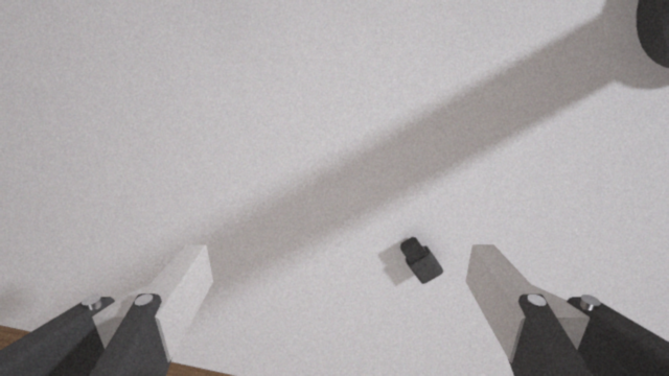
Prompt: Estimate the distance from the camera to the plug near [420, 260]. I need it in inches.
Response: 9.8 inches

Prompt: What's the distance between the plug near [420, 260] and pixel [280, 331]? I need it in inches.
Response: 5.5 inches

Prompt: Is pixel [91, 115] farther from the camera than pixel [289, 336]?
Response: No

